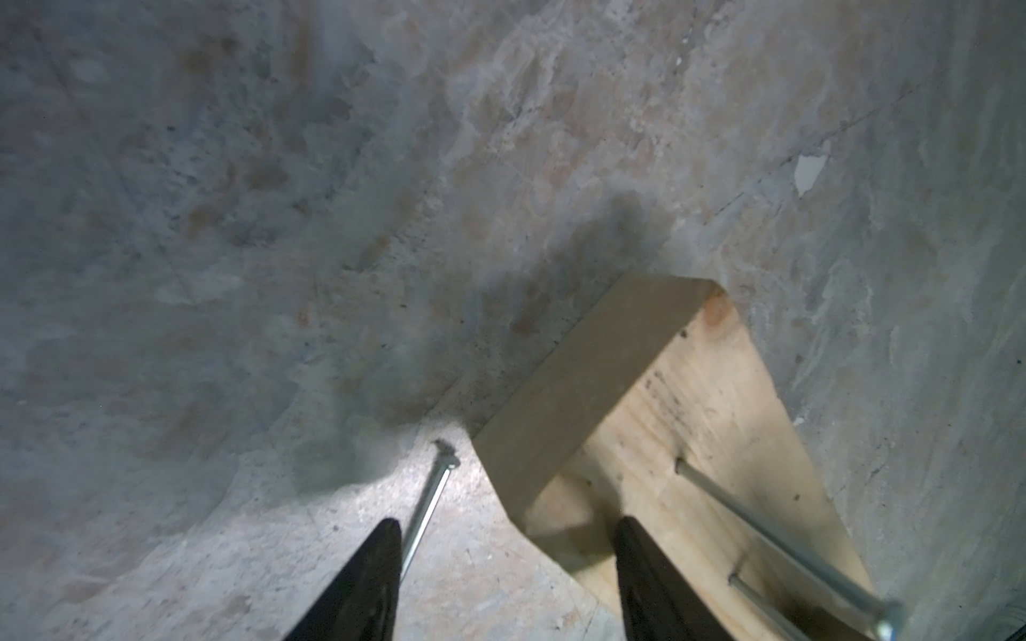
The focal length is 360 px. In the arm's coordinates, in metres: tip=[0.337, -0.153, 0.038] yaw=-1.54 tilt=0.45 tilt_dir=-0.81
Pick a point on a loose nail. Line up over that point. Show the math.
Loose nail: at (424, 507)
Spot straight below the gripper: (477, 470)
Error right in the picture ≈ -0.017 m
Error up in the picture ≈ -0.008 m
Picture right, in the arm's axes = (cos(yaw), sin(yaw)) = (cos(-1.54), sin(-1.54)) = (0.031, -1.000)
Picture up, in the arm's axes = (-sin(yaw), cos(yaw)) = (1.000, 0.031)
Move = error right × picture right + error up × picture up = -0.017 × (0.031, -1.000) + (-0.008) × (1.000, 0.031) = (-0.009, 0.017) m
New position = tip + move = (0.337, -0.153) + (-0.009, 0.017) = (0.328, -0.136) m
Distance to move = √((-0.009)² + 0.017²) = 0.019 m
Already lined up (within 0.02 m)? 0.019 < 0.02, so yes
